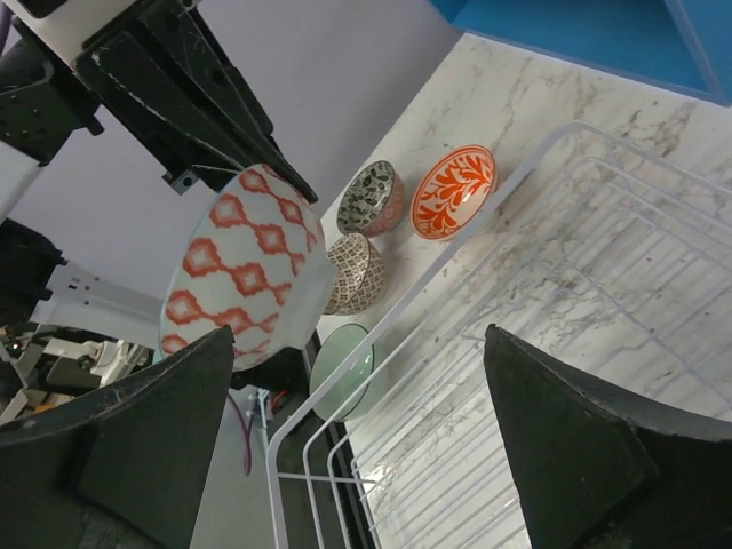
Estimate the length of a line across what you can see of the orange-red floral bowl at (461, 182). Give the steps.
Real size ≈ 11.5 cm
Edges: (417, 233), (489, 150)
Size in the image = √((489 - 417)² + (233 - 150)²) = 110 px
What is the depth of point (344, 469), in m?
0.516
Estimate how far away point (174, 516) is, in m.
0.102
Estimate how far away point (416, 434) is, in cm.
46.0
